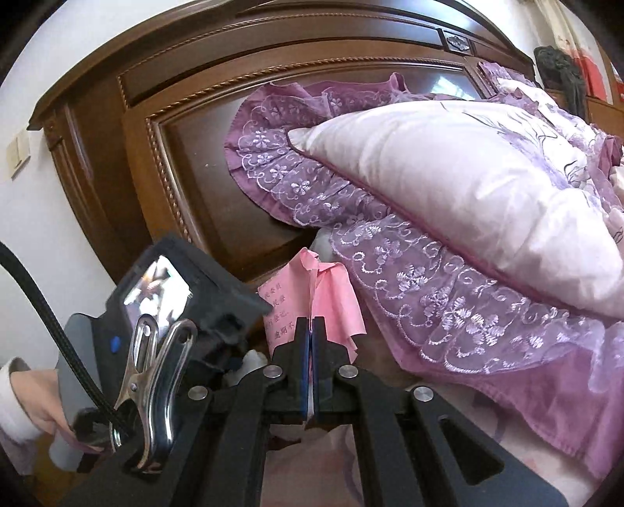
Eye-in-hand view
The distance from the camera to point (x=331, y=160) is 21.5 cm.
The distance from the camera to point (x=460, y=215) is 12.6 cm.
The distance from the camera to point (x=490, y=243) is 11.1 cm.
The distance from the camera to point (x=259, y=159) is 25.4 cm.
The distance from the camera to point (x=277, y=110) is 24.7 cm.
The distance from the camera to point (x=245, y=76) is 25.3 cm.
